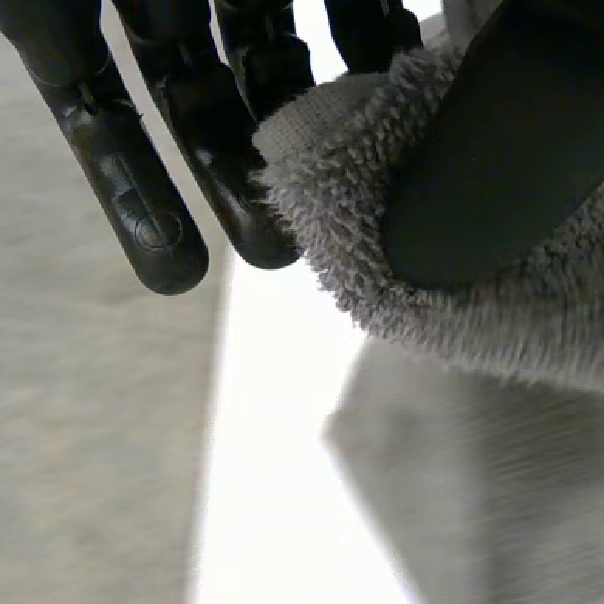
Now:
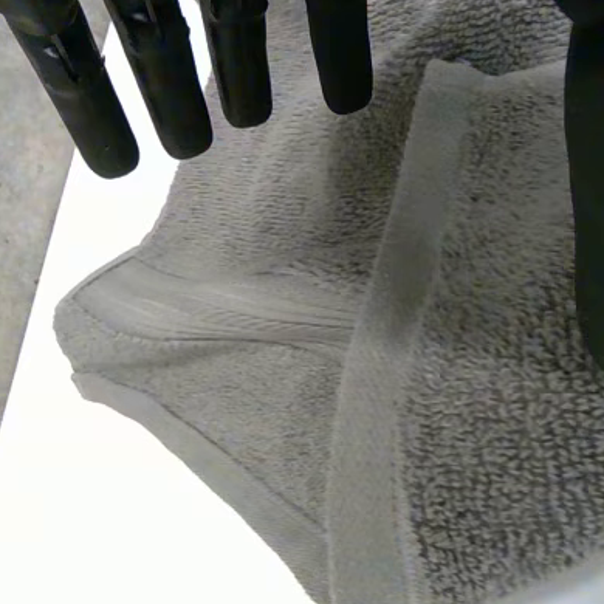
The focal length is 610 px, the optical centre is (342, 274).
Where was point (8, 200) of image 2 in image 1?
[161, 492]
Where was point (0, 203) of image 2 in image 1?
[155, 496]
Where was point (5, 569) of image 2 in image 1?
out of view
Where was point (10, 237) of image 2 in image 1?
[166, 526]
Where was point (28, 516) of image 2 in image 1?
out of view
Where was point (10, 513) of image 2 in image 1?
out of view
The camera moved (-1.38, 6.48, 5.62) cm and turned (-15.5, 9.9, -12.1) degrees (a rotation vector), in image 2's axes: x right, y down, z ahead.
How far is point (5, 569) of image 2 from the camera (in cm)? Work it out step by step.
Match in image 1: out of view, so can't triangulate
Depth by eye ≈ 42.6 cm
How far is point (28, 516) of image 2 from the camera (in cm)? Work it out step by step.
Match in image 1: out of view, so can't triangulate
Depth by eye ≈ 41.7 cm
